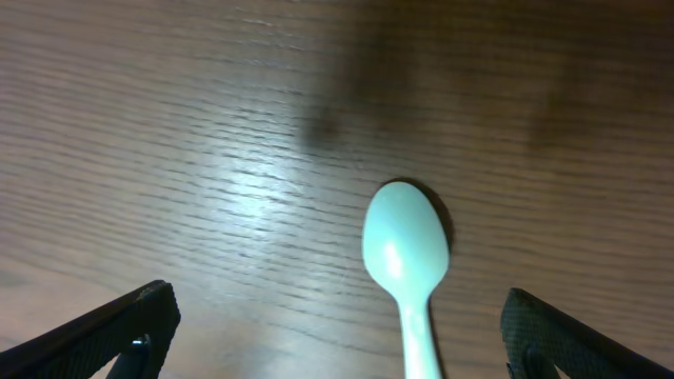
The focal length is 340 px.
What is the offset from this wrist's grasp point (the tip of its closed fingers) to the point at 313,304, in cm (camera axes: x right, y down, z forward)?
(-1.0, 2.2, 7.3)

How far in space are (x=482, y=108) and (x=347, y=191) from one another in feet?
0.192

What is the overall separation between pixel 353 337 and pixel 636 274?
0.123 metres

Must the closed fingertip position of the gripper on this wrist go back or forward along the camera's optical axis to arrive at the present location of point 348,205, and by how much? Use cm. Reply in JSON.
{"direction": "forward", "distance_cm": 4.7}

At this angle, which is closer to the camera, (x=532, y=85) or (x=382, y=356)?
(x=532, y=85)

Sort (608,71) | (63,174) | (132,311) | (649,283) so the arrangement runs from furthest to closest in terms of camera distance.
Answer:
1. (63,174)
2. (649,283)
3. (608,71)
4. (132,311)

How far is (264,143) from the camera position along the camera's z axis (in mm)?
137

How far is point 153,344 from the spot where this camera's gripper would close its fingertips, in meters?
0.046

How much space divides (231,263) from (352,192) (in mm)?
73

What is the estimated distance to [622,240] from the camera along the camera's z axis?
128mm

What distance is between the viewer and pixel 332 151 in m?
0.134

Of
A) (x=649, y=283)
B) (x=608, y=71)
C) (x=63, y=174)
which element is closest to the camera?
(x=608, y=71)

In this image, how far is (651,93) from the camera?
4.22 inches

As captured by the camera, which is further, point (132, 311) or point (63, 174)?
point (63, 174)

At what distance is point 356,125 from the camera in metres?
0.128

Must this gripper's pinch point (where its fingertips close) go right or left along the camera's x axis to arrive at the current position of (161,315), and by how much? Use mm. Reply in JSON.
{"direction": "left", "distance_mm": 45}

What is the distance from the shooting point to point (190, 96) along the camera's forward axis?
13.5 cm

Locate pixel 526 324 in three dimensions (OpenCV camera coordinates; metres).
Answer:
(0.046, 0.033, 0.082)

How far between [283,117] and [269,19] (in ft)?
0.112

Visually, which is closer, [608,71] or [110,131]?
[608,71]

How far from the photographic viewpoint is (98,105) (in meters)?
0.143

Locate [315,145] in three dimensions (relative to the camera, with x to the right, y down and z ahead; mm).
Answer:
(-7, -17, 134)

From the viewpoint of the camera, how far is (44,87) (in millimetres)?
144

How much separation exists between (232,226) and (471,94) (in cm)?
11.4

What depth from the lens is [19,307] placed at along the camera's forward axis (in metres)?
0.210

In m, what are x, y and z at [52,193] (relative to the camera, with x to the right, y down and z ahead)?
(-0.140, 0.002, 0.168)

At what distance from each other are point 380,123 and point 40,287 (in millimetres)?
219
